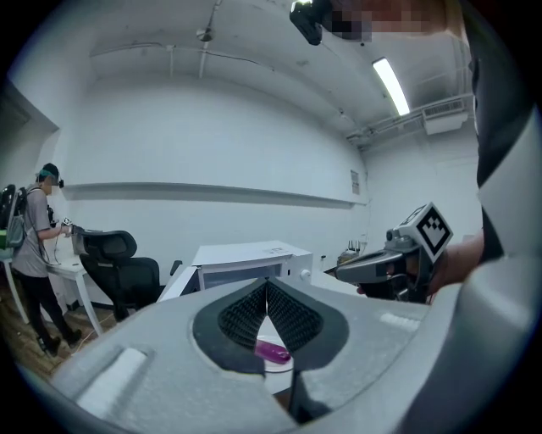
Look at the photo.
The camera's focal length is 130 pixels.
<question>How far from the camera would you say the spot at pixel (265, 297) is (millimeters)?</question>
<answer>approx. 97 millimeters</answer>
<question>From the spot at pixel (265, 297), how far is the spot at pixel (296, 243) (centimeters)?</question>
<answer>approx. 196.3 centimeters</answer>
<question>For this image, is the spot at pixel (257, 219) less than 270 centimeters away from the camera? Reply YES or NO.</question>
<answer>YES</answer>
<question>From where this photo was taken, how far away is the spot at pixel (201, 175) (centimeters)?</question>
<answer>approx. 125.6 centimeters</answer>
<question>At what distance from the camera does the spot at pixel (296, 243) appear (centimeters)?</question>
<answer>approx. 196.8 centimeters</answer>
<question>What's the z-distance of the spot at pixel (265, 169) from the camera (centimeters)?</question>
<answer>approx. 161.2 centimeters</answer>
